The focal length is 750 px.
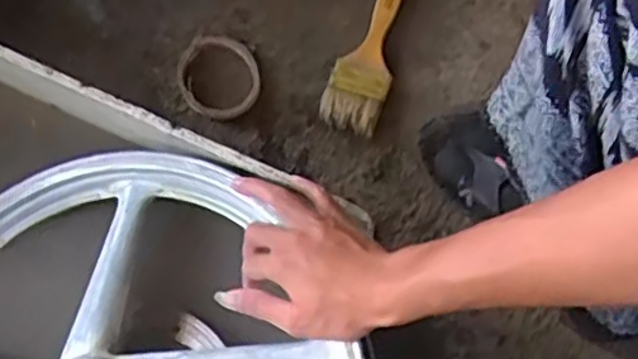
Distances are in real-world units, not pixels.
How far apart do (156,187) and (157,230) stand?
0.038 meters

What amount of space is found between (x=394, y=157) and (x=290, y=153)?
0.103m

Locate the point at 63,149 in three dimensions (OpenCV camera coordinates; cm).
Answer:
(-27.9, -3.2, 80.9)

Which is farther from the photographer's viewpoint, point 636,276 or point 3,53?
point 3,53

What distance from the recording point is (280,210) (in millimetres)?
569

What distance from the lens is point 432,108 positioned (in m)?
0.755

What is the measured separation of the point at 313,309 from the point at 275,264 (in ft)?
0.174

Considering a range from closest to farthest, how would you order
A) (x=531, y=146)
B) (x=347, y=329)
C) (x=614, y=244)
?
(x=614, y=244)
(x=347, y=329)
(x=531, y=146)

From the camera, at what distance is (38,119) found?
2.600 feet

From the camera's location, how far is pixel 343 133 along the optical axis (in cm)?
73.8

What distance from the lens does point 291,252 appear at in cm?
54.7

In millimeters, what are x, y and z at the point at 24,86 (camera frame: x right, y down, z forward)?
(-273, -86, 686)

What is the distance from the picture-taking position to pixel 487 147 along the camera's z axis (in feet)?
2.305

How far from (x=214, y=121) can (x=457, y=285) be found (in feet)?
1.213

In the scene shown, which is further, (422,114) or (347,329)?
(422,114)

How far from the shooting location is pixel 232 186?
1.988 feet

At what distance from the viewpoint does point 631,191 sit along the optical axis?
14.46 inches

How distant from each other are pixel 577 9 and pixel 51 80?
43.5 centimetres

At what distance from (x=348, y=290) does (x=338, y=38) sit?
1.156ft

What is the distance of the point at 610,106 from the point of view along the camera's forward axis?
1.465ft

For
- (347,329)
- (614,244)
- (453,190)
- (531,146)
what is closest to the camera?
(614,244)

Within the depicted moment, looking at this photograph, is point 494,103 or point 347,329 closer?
point 347,329

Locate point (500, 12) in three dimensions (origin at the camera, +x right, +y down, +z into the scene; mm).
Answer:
(190, -176, 796)
